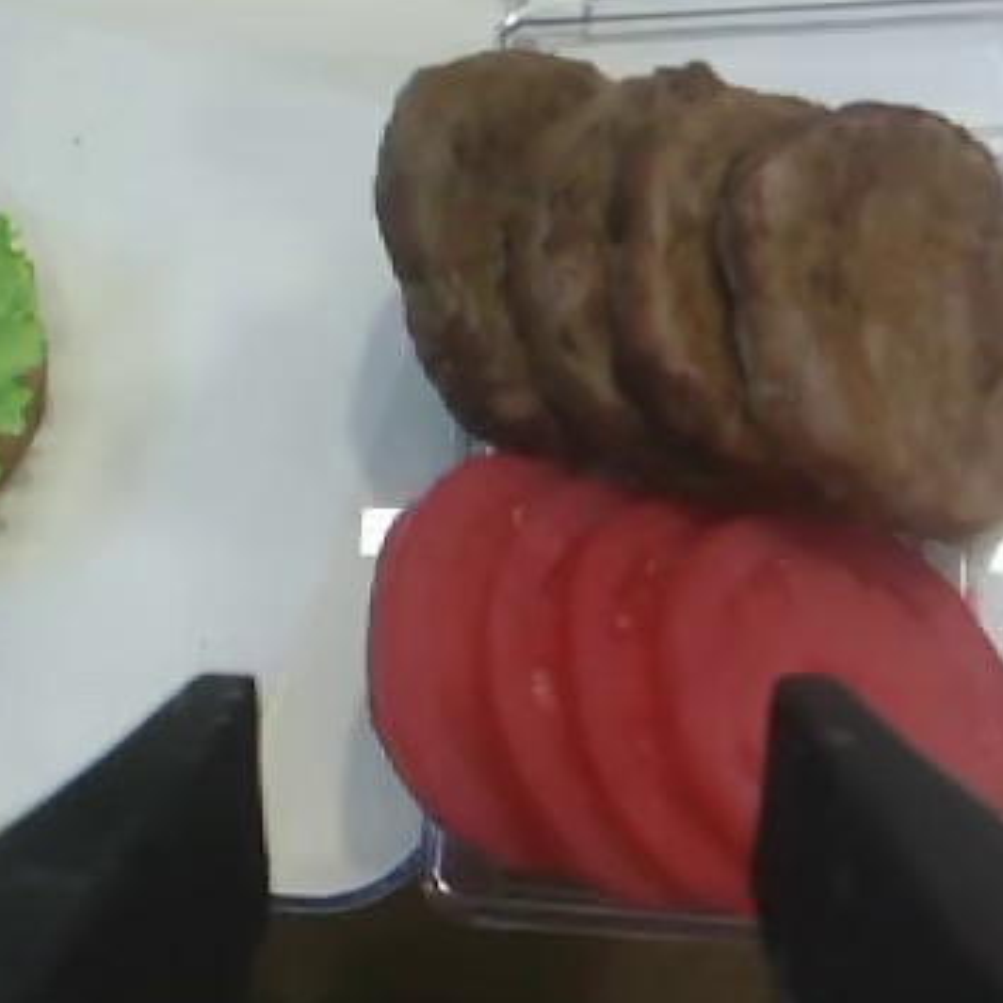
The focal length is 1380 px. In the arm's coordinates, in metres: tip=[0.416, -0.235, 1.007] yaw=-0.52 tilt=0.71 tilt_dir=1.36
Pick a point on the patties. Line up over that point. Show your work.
Patties: pixel (747, 292)
Going straight down, the gripper lands at: (702, 845)
Error right in the image: about 0.015 m
Error up in the image: about 0.099 m
Image right, in the arm's axes = (cos(yaw), sin(yaw)) = (cos(-0.52), sin(-0.52)) = (0.868, -0.497)
Image up, in the arm's axes = (-sin(yaw), cos(yaw)) = (0.497, 0.868)
Move = error right * image right + error up * image up = 0.015 * (0.868, -0.497) + 0.099 * (0.497, 0.868) = (0.062, 0.078) m
Goal = tip + move = (0.416, -0.235) + (0.062, 0.078) = (0.478, -0.157) m
Length of the move = sqrt(0.062^2 + 0.078^2) = 0.100 m
Lined up before the move (within 0.02 m)? 0.100 >= 0.02, so no
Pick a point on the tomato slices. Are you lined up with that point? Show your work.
Tomato slices: pixel (693, 710)
Going straight down, the gripper lands at: (702, 845)
Error right in the image: about 0.000 m
Error up in the image: about 0.023 m
Image right, in the arm's axes = (cos(yaw), sin(yaw)) = (cos(-0.52), sin(-0.52)) = (0.868, -0.497)
Image up, in the arm's axes = (-sin(yaw), cos(yaw)) = (0.497, 0.868)
Move = error right * image right + error up * image up = 0.000 * (0.868, -0.497) + 0.023 * (0.497, 0.868) = (0.011, 0.020) m
Goal = tip + move = (0.416, -0.235) + (0.011, 0.020) = (0.427, -0.215) m
Length of the move = sqrt(0.011^2 + 0.020^2) = 0.023 m
Lined up (within 0.02 m)? 0.023 >= 0.02, so no
